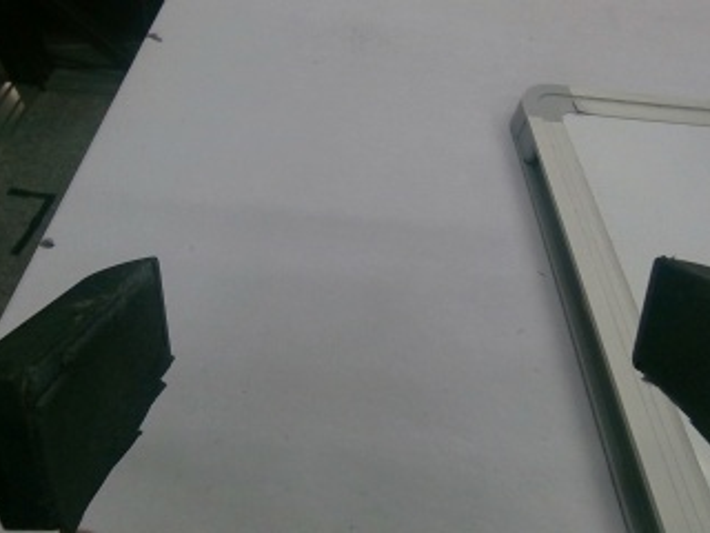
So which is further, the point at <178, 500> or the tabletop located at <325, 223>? Probably the tabletop located at <325, 223>.
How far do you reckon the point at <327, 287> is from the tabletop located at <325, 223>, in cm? I'd say 2.8 cm.
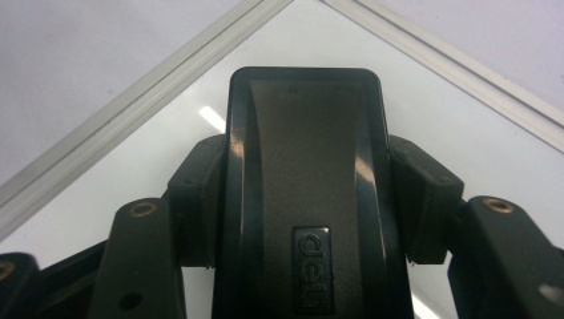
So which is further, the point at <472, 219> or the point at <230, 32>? Probably the point at <230, 32>.
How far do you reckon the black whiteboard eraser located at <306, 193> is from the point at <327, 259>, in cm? I'd say 1.7 cm.
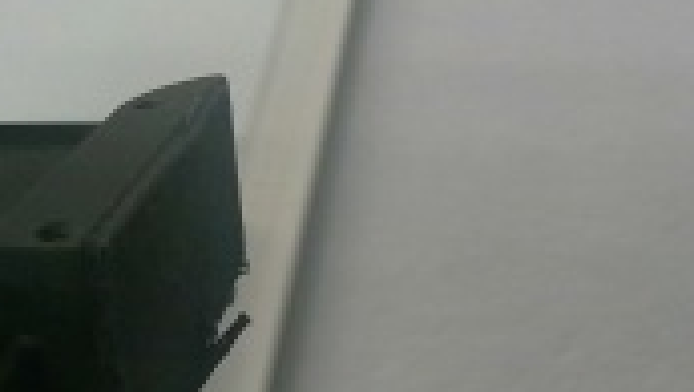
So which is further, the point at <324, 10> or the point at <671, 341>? Probably the point at <324, 10>.
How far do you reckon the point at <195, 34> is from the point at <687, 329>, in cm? I'd say 13.5 cm.
